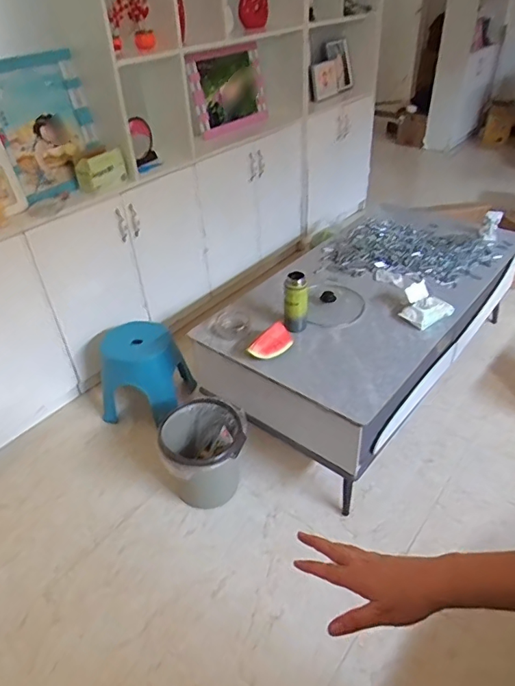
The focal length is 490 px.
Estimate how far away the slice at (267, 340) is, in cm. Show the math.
Endpoints: (254, 358), (288, 331)
True size ≈ 13.8 cm
Apparent size = √((288 - 254)² + (358 - 331)²) = 43 px
Depth = focal length · true size / apparent size = 490 · 13.8 / 43 = 157.3 cm
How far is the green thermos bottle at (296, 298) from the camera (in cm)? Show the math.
Endpoints: (296, 271), (296, 333)
True size ≈ 20.7 cm
Apparent size = 333 - 271 = 62 px
Depth = focal length · true size / apparent size = 490 · 20.7 / 62 = 163.6 cm
